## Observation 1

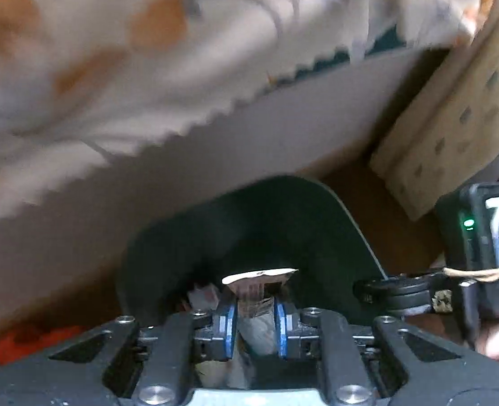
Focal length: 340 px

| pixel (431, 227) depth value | 29.8 inches |
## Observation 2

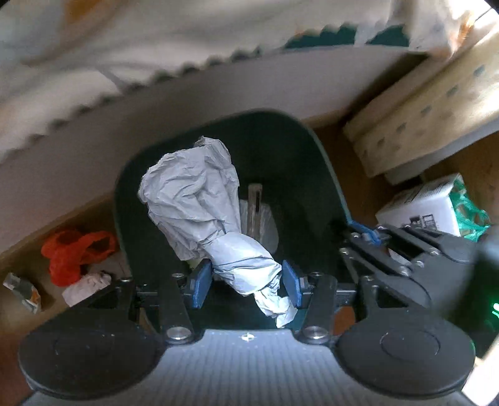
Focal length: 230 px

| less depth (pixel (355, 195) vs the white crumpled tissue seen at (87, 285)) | the white crumpled tissue seen at (87, 285) |
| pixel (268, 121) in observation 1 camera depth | 16.1 inches |
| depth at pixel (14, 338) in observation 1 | 15.6 inches |
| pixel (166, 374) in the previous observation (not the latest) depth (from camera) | 2.5 inches |
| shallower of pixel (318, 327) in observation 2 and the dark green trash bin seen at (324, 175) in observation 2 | pixel (318, 327) in observation 2 |
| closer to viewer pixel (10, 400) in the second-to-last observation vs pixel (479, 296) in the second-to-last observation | pixel (10, 400) in the second-to-last observation |
